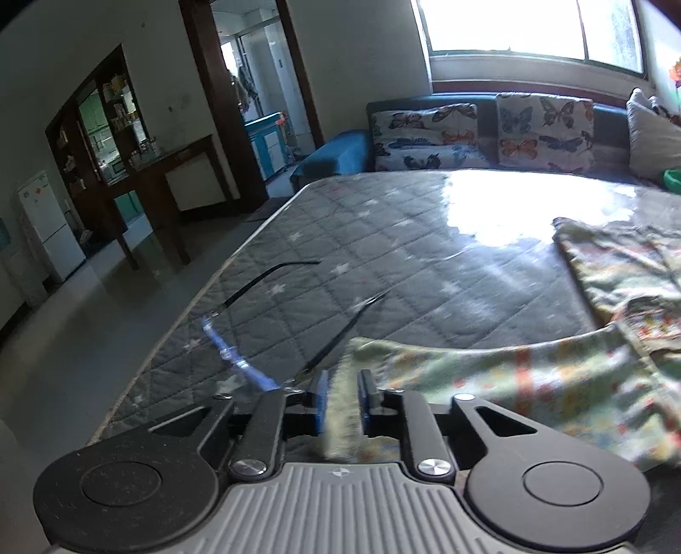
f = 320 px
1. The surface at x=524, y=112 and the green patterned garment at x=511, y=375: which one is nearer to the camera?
green patterned garment at x=511, y=375
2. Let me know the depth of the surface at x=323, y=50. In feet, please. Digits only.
5
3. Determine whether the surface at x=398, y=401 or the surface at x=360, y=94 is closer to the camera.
surface at x=398, y=401
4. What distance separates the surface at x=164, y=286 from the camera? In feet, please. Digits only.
7
